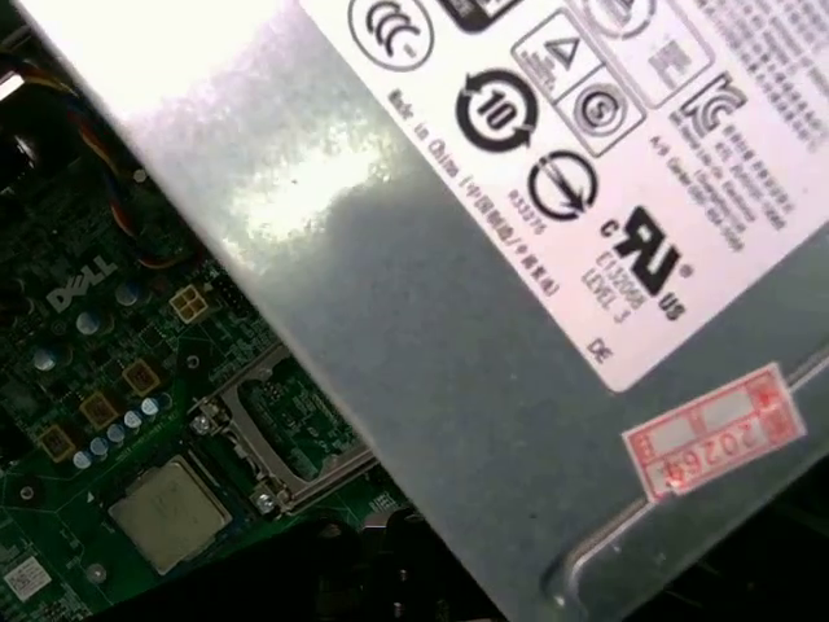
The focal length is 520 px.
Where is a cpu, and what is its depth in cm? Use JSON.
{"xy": [169, 516], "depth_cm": 17.8}
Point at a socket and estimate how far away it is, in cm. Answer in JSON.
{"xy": [293, 433], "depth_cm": 18.5}
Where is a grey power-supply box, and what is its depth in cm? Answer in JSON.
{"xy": [518, 259], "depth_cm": 4.3}
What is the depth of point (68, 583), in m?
0.182
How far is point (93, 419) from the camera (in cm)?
17.5
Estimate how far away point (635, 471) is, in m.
0.043
